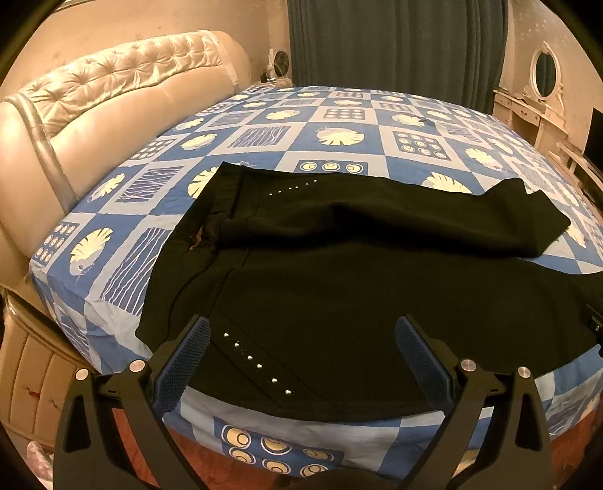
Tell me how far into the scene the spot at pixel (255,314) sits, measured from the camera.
about 238mm
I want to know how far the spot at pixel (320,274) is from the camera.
about 264mm
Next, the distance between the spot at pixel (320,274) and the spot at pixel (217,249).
about 149mm
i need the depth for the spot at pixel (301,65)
about 2200mm
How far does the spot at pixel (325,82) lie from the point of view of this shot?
about 2319mm
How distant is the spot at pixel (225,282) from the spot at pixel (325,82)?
about 3006mm
